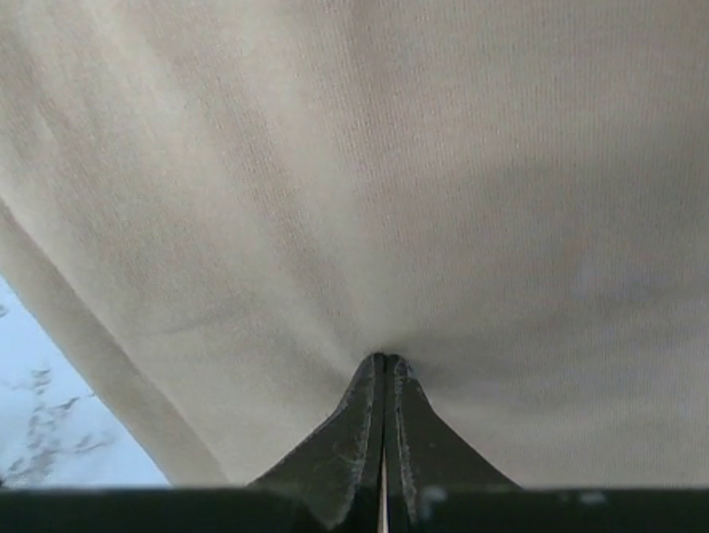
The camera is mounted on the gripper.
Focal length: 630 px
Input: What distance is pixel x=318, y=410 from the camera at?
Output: 161 millimeters
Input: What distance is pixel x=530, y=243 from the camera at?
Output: 122 millimeters
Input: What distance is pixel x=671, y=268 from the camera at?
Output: 121 millimeters
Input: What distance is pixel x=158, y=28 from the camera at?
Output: 107 millimeters
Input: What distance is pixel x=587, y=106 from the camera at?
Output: 105 millimeters
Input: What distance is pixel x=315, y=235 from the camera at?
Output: 128 millimeters
